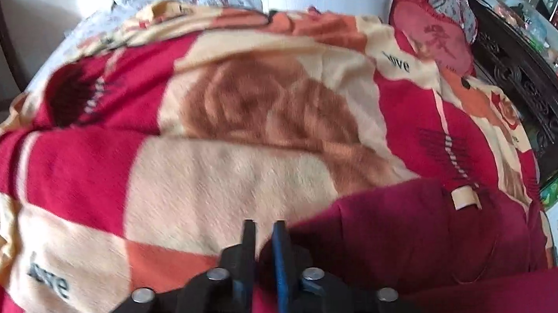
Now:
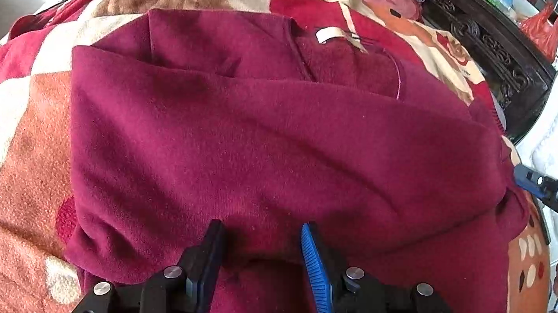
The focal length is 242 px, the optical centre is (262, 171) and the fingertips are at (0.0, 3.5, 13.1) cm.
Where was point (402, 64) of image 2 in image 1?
[500, 212]
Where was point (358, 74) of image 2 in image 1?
[479, 246]
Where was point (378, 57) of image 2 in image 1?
[490, 212]
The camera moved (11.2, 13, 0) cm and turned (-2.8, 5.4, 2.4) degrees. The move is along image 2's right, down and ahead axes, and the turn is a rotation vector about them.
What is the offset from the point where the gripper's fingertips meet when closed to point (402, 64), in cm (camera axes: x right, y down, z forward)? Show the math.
In image 1: (500, 212)
Lens distortion: too large to triangulate
Depth ~ 18.8 cm
Right of the camera ~ 13.5 cm
Down from the camera ~ -10.4 cm
Offset = (right, down, depth) - fingertips = (13.5, -10.4, 18.8) - (0.0, 3.5, 13.1) = (13.5, -13.9, 5.7) cm
Would closing now pinch that exact spot? no
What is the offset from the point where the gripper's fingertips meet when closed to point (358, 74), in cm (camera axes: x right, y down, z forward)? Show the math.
In image 1: (479, 246)
Lens distortion: too large to triangulate
Depth ~ 17.3 cm
Right of the camera ~ 7.7 cm
Down from the camera ~ -7.8 cm
Offset = (right, down, depth) - fingertips = (7.7, -7.8, 17.3) - (0.0, 3.5, 13.1) = (7.7, -11.3, 4.2) cm
Would closing now pinch that exact spot? no
